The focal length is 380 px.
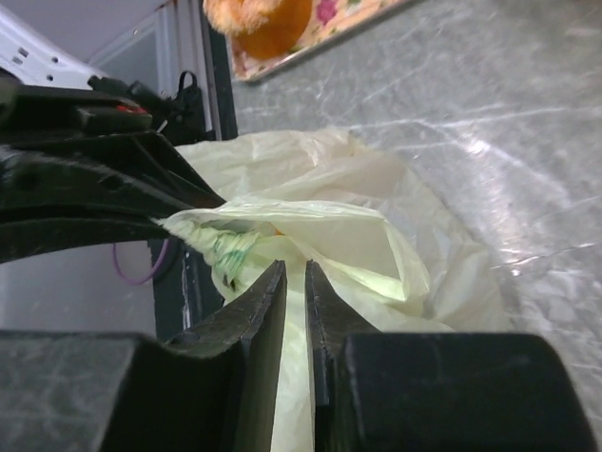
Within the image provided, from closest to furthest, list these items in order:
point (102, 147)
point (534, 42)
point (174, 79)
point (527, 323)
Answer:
point (102, 147) → point (527, 323) → point (534, 42) → point (174, 79)

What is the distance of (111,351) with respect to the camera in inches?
1.32

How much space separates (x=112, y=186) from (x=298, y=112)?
1.058 ft

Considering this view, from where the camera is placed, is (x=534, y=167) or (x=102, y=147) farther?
(x=534, y=167)

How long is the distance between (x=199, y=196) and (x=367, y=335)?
194mm

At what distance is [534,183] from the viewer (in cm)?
32.2

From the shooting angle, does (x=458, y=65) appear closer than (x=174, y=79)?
Yes

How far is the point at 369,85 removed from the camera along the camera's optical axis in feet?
1.373

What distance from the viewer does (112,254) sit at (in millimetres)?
543

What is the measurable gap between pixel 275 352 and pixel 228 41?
0.532 metres

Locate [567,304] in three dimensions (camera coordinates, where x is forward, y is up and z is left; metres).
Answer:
(0.292, -0.062, -0.213)

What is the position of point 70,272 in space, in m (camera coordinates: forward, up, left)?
(0.578, -0.072, 0.355)

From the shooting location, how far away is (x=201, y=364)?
1.75 inches

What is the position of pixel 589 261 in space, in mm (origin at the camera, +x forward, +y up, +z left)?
(292, -28, -231)

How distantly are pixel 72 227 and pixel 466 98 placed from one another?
0.356 metres

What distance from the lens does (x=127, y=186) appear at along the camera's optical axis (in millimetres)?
171

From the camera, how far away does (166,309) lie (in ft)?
1.554

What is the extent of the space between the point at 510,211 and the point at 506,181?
29 millimetres

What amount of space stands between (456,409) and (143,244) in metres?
0.542

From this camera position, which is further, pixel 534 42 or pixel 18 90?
pixel 534 42

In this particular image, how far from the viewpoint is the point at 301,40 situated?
47.0 centimetres

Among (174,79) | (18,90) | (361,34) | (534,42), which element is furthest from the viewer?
(174,79)

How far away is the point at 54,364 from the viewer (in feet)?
0.108
